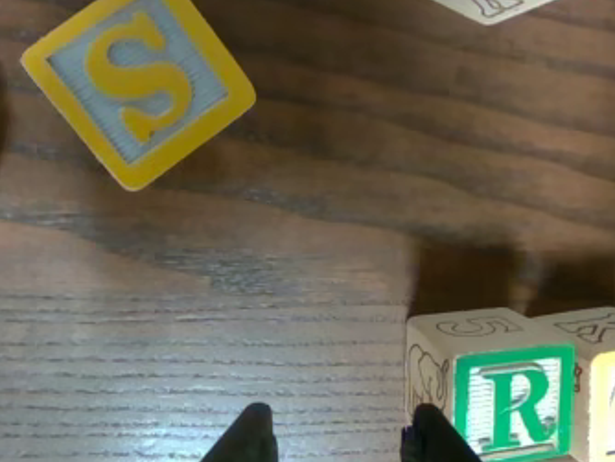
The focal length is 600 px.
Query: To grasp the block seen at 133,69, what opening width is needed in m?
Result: Close to 0.029 metres.
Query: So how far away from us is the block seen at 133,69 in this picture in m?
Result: That's 0.105 metres.
